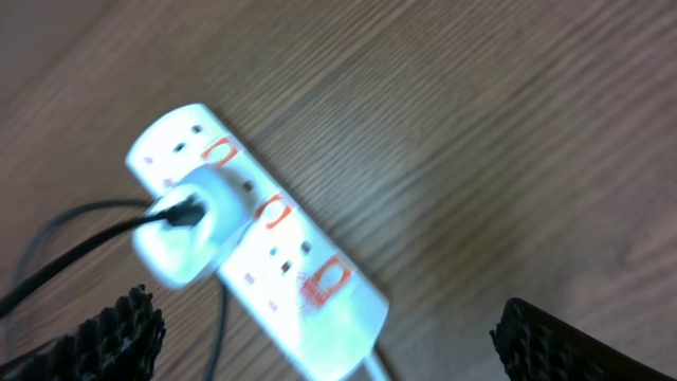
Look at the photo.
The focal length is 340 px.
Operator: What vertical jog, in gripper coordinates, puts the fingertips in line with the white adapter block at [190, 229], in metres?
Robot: 0.027 metres down.
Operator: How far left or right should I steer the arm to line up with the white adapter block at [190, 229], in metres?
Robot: 0.080 metres to the left.
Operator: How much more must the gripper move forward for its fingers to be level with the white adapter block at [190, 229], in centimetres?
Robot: 8.9 centimetres.
